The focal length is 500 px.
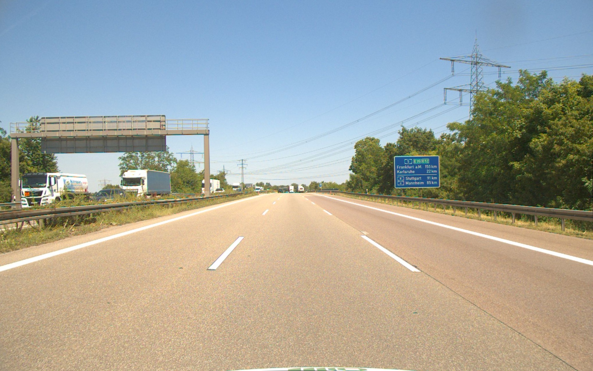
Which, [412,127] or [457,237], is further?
[412,127]

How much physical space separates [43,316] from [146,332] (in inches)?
61.9

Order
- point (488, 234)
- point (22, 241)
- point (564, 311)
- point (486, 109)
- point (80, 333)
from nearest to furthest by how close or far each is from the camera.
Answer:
1. point (80, 333)
2. point (564, 311)
3. point (22, 241)
4. point (488, 234)
5. point (486, 109)

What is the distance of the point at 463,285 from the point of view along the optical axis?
7.77m

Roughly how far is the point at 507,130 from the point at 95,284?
95.0ft

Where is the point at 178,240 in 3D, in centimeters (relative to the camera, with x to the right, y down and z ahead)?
(-343, 155, 1394)

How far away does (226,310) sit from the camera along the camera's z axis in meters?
6.13

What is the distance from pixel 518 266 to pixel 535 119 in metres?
23.2

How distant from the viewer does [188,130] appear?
1969 inches

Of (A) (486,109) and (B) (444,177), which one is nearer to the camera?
(A) (486,109)

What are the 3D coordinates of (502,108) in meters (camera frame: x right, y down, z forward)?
(12.83, -4.48, 31.73)

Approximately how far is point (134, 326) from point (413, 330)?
3.02 m

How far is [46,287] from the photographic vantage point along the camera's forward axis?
756 centimetres

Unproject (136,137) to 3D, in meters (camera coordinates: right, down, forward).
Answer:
(-16.80, -4.33, 50.71)

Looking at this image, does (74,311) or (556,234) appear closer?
(74,311)

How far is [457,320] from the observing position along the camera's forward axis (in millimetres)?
5736

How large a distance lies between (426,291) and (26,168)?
6025cm

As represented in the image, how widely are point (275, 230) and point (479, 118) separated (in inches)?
889

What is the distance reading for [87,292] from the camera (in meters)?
7.10

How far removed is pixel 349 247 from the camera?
12455mm

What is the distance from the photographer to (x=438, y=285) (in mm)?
7716

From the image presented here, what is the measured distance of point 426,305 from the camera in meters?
6.40

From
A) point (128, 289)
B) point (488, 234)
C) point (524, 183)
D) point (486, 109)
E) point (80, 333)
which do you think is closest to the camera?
point (80, 333)
